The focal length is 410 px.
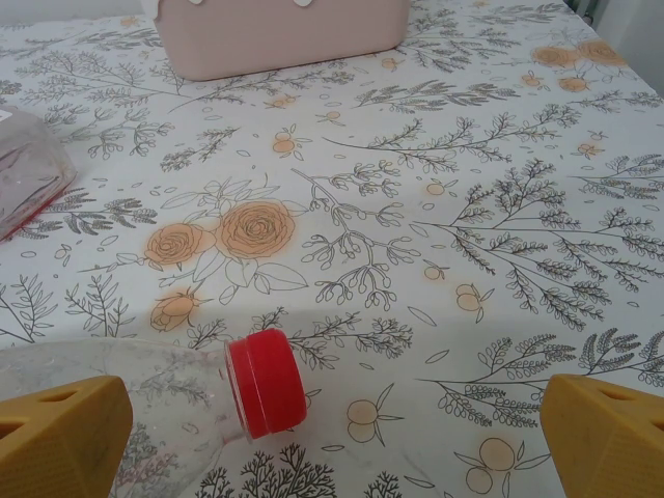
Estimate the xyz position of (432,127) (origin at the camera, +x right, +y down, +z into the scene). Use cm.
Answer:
(6.1, -7.5, 25.3)

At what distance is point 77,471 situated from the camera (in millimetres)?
77

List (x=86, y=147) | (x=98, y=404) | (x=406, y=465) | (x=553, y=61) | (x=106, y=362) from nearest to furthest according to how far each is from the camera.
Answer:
(x=98, y=404) → (x=406, y=465) → (x=106, y=362) → (x=86, y=147) → (x=553, y=61)

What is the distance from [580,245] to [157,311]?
197 millimetres

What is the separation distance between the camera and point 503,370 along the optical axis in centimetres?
15.7

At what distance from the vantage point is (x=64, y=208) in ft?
0.728

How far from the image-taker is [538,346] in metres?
0.163

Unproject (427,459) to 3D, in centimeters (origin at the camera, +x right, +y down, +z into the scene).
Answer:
(3.3, 7.2, 13.9)

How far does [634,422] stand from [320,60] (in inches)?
11.58

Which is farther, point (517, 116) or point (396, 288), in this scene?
point (517, 116)

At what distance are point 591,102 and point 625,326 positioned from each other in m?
0.166

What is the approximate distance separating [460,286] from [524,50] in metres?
0.226

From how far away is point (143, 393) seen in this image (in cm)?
15.7

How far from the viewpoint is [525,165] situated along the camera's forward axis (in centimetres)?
22.8

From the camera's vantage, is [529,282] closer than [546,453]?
No

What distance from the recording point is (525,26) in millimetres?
329

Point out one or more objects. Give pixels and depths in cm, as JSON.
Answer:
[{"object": "red-capped bottle", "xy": [266, 381], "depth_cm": 11.9}]

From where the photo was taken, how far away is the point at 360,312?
0.575 ft
